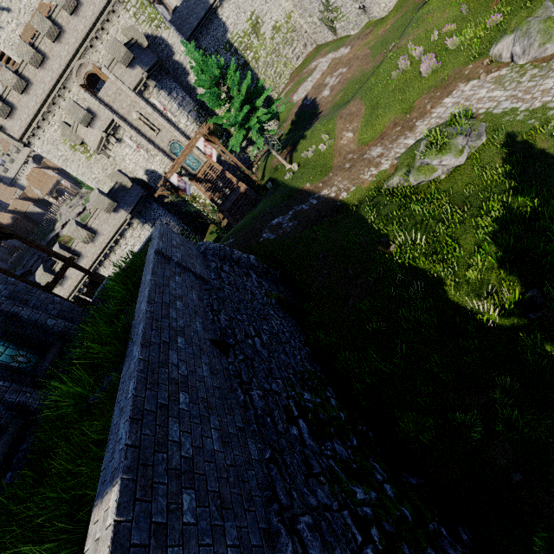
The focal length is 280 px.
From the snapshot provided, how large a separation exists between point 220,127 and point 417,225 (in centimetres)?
3067

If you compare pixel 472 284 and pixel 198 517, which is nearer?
pixel 198 517

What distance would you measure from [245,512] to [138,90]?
35381 millimetres

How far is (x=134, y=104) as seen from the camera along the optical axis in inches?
1125

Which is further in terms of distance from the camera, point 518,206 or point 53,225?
point 53,225

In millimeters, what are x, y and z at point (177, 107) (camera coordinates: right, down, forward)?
(-10811, -18299, 29953)

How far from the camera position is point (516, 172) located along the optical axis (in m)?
10.0

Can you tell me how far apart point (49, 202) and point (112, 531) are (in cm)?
8581

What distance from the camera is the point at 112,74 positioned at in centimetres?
2667

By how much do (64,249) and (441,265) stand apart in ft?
108

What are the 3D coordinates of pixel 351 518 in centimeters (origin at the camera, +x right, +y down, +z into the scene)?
(121, 391, 447)

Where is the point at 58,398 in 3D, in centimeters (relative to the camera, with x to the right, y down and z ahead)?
(-404, 225, 512)

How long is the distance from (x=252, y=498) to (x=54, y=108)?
4027 centimetres

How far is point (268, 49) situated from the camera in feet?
131

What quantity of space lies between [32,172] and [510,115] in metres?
82.2

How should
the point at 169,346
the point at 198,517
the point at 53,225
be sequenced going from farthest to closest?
1. the point at 53,225
2. the point at 169,346
3. the point at 198,517

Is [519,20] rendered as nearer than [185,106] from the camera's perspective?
Yes

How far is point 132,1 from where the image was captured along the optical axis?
27781 mm

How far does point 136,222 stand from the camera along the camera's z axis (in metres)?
29.3

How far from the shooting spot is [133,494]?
2875 mm

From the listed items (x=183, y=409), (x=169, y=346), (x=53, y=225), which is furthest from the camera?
(x=53, y=225)

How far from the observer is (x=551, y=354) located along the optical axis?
6320mm

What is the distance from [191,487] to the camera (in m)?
3.37
